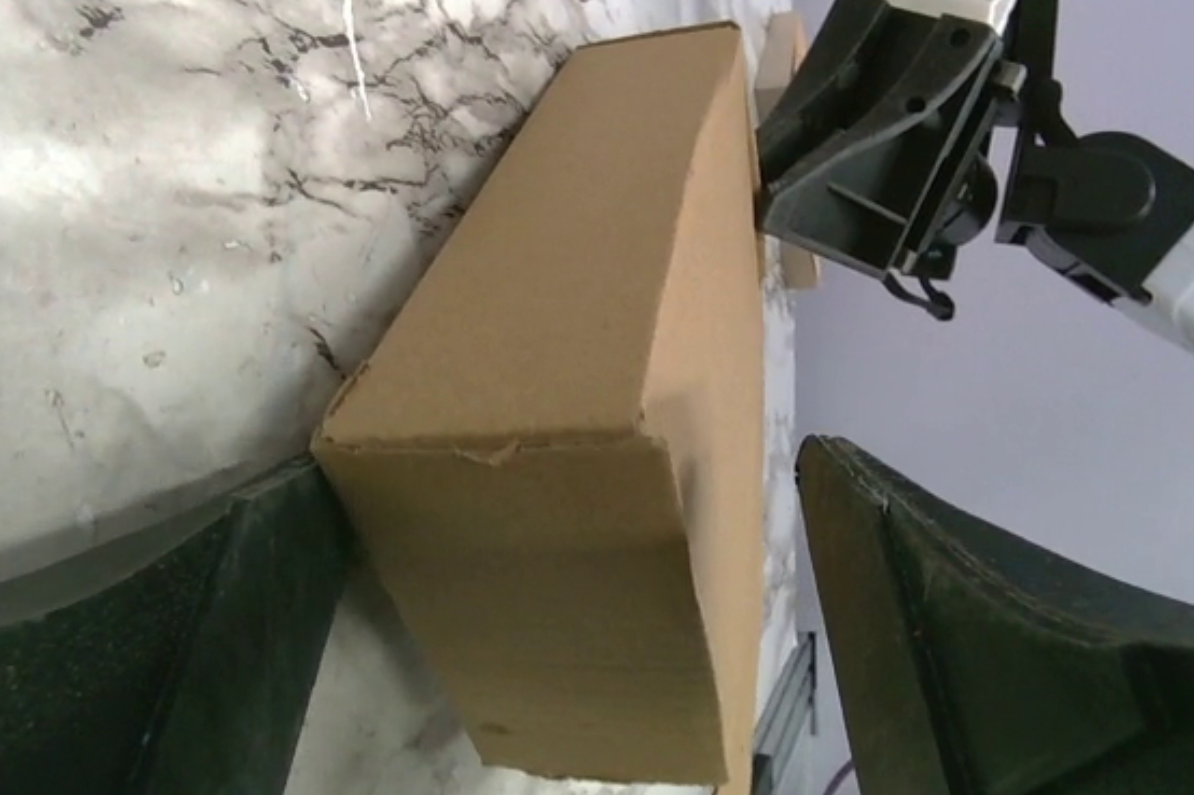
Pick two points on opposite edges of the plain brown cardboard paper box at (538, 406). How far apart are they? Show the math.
Actual size ≈ 15.6 cm
Edge pixels: (538, 106), (538, 772)
Size in the image = 772 − 106 = 666 px
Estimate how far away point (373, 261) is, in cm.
17.0
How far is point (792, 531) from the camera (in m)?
0.683
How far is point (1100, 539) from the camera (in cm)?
66.1
